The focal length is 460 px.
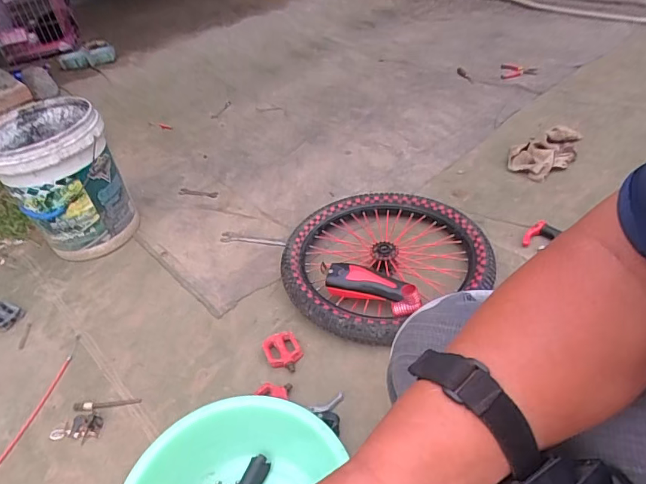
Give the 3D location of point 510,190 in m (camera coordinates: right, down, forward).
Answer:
(0.498, -0.134, 1.251)

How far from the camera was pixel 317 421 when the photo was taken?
69.6cm

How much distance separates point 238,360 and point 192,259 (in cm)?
42.0

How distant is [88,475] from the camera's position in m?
0.799

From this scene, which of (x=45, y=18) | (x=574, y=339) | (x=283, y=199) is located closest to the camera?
(x=574, y=339)

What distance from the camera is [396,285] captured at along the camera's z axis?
997 millimetres

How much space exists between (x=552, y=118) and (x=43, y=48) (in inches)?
95.70

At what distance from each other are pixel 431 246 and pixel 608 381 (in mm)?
847

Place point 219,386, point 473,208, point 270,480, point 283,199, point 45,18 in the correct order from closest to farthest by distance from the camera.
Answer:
point 270,480 → point 219,386 → point 473,208 → point 283,199 → point 45,18

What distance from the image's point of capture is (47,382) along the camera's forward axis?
38.68 inches

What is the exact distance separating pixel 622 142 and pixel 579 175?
0.177 meters

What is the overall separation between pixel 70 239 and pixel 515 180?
1.231m

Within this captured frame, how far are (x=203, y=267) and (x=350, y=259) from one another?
411 mm

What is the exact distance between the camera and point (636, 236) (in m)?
0.260

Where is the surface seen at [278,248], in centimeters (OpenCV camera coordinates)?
(-12.2, 2.0, 123.5)

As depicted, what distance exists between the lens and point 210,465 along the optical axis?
0.768 m

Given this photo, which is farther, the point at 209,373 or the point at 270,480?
the point at 209,373

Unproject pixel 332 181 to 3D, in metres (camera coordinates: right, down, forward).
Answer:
(0.029, -0.186, 1.441)

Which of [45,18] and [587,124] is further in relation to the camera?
[45,18]

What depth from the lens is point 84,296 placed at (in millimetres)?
1175

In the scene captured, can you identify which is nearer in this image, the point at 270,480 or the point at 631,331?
the point at 631,331

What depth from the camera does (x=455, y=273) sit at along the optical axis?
3.452 feet

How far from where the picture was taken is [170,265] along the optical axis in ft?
4.113
